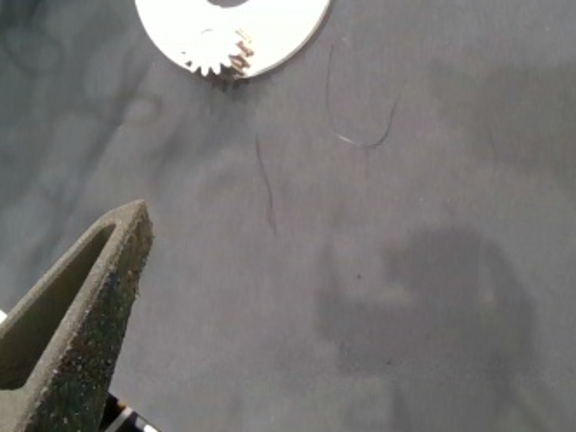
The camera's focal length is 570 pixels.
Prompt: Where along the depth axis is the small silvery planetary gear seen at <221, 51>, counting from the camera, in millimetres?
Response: 348

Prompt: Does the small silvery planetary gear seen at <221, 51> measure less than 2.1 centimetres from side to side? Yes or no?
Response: no

